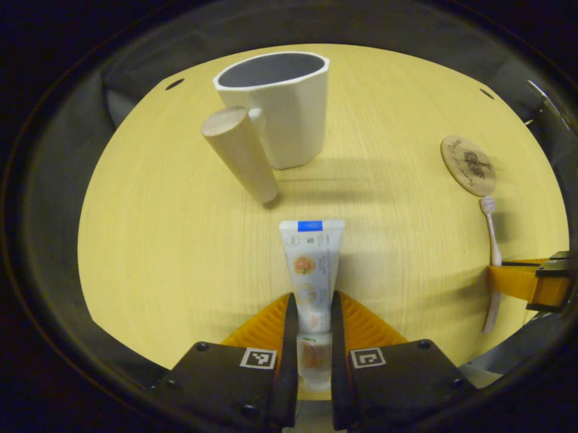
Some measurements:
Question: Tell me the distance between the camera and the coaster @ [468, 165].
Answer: about 172 mm

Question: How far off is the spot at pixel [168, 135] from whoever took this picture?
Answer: about 253 mm

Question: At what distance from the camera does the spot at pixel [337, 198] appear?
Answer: about 183 mm

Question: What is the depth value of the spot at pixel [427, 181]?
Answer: about 176 mm

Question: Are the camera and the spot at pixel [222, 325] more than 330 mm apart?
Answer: no

